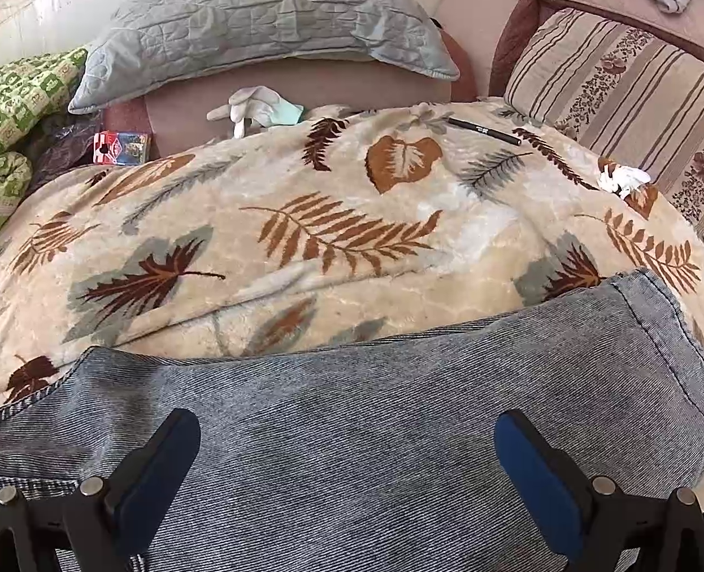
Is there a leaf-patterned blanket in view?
yes
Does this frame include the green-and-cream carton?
no
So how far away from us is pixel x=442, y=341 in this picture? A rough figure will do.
19 cm
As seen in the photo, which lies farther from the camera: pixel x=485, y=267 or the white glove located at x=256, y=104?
the white glove located at x=256, y=104
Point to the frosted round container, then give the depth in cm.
not in frame
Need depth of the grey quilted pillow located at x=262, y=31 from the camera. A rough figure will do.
42 cm
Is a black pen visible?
yes
